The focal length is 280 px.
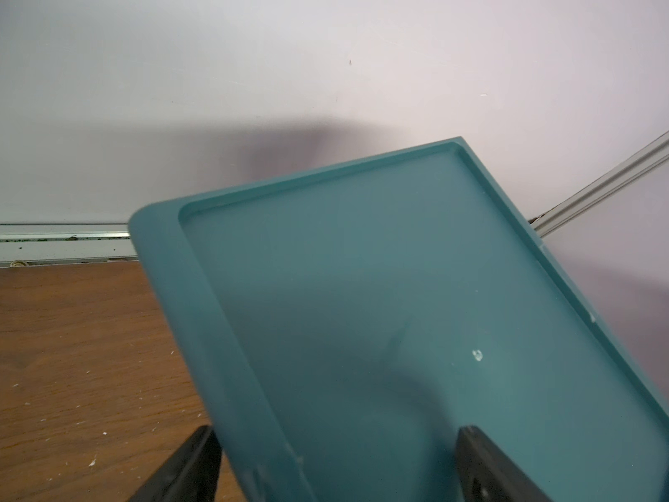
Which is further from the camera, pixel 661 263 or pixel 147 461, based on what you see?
pixel 661 263

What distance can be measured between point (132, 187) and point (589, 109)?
50.6 cm

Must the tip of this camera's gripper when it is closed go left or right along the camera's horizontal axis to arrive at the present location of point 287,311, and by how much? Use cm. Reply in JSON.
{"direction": "left", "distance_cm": 1.9}

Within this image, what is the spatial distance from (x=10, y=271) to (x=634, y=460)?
46.1cm

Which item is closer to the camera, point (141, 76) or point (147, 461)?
point (141, 76)

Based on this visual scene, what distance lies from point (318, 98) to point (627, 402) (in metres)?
0.270

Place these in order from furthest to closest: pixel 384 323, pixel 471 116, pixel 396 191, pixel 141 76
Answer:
pixel 471 116, pixel 141 76, pixel 396 191, pixel 384 323

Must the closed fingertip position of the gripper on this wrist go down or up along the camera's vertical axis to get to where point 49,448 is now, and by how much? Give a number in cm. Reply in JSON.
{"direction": "down", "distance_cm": 8.8}

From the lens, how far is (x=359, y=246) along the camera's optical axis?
11.8 cm

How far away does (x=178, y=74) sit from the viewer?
204 mm

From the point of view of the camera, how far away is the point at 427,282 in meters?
0.122

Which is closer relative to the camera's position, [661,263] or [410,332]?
[410,332]

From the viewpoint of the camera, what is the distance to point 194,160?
0.264m

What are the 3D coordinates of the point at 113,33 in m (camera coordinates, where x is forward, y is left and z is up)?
(0.178, 0.131, 0.121)

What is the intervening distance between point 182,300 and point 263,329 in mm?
24

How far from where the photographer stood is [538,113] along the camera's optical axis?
1.038 feet

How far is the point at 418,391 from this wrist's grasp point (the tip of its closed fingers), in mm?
28

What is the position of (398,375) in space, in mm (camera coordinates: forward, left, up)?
(97, -23, -41)

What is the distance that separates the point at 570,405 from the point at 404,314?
0.282 feet

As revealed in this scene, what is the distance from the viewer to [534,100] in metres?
0.301

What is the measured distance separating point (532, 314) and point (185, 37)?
253 mm

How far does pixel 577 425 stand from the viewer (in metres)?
0.113

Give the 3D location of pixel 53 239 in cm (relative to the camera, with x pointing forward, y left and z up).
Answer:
(29.1, 28.0, 1.1)

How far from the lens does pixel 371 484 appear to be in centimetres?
7.7

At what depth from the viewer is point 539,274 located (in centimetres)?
15.0

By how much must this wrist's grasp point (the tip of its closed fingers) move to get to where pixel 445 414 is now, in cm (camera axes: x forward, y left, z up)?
(0.2, -3.6, 0.1)

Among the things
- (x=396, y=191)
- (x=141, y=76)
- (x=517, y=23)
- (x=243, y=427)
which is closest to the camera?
(x=243, y=427)
